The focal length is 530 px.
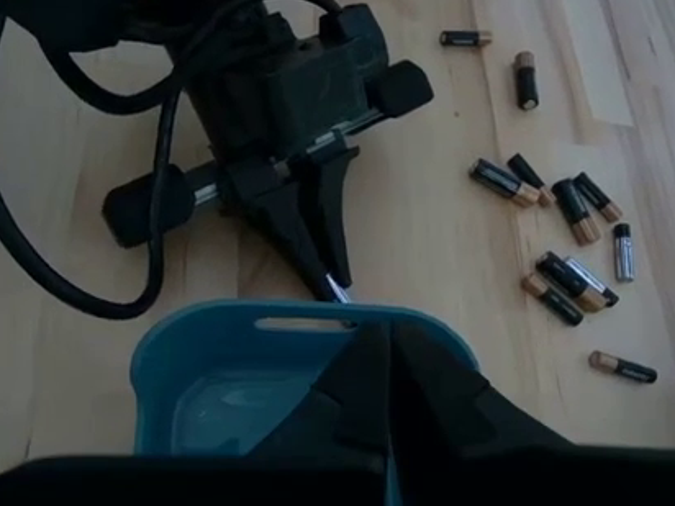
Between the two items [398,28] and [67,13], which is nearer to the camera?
[67,13]

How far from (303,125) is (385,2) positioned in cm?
23.7

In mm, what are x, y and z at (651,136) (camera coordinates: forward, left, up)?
(444, -259, 96)

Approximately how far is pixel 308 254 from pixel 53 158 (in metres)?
0.154

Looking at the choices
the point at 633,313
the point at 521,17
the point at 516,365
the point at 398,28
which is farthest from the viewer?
the point at 521,17

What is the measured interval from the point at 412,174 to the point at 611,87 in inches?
8.81

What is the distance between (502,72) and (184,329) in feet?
1.077

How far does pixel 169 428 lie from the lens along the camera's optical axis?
257 mm

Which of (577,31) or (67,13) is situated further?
(577,31)

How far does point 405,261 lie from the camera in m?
0.333

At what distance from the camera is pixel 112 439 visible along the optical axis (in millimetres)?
251

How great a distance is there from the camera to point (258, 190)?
0.262 meters

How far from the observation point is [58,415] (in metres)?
0.248

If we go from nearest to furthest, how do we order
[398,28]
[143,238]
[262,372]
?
[143,238] < [262,372] < [398,28]

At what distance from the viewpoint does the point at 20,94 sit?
302 mm

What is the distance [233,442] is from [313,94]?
0.565ft

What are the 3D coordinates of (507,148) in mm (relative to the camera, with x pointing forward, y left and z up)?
(393, -124, 77)

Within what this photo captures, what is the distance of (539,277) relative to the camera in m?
0.355

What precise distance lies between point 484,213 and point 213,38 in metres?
0.212

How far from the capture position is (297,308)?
0.735 feet

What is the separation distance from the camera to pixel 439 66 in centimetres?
40.5

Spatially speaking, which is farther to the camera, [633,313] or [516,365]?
[633,313]

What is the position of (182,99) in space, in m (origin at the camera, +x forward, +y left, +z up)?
(0.331, 0.097, 0.097)
